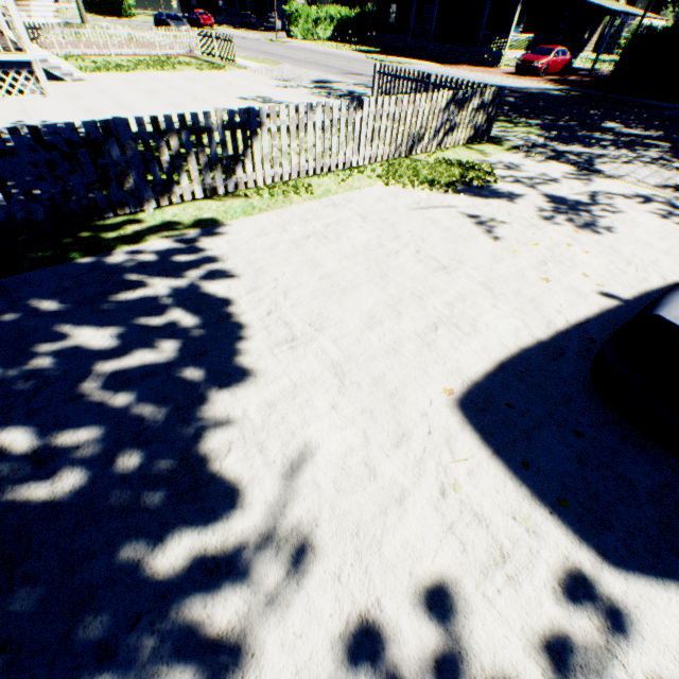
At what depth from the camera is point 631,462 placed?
9.07 feet

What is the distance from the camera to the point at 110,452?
8.45 ft

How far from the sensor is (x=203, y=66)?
18016 mm

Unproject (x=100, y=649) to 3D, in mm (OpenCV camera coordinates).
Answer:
(-1267, 1643, 1798)

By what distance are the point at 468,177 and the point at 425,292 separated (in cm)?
482

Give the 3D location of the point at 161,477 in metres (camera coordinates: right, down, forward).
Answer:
(-1.29, 1.00, 2.46)

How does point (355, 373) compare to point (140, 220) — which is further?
point (140, 220)

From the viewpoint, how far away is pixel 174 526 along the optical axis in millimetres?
2236

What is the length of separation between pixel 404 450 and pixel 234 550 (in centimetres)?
139

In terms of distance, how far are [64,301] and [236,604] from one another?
12.0 ft

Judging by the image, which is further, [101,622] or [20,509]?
[20,509]

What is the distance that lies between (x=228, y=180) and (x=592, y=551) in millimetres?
6684

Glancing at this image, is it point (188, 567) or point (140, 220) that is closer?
point (188, 567)

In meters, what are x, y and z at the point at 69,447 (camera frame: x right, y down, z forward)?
(-2.06, 0.82, 2.59)

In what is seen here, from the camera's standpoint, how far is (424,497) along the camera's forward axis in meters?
2.47

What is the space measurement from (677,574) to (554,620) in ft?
3.15

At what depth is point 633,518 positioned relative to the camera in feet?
8.02

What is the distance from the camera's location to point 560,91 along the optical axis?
60.5 ft

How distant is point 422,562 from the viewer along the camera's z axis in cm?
217

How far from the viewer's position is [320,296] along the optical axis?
13.6 ft

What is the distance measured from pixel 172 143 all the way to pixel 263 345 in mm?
3860

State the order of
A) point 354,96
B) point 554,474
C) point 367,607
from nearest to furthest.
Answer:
point 367,607 → point 554,474 → point 354,96

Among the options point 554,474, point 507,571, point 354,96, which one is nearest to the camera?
point 507,571
